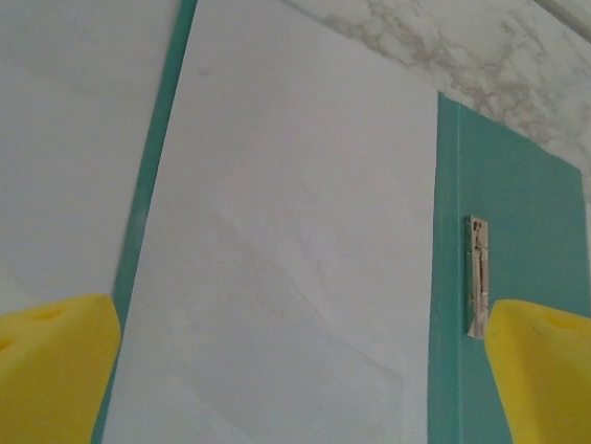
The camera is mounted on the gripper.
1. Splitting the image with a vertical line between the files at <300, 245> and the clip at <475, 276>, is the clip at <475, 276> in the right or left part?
right
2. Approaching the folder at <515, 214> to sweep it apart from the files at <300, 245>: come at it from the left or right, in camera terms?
left
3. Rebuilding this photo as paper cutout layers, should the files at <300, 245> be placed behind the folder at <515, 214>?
no
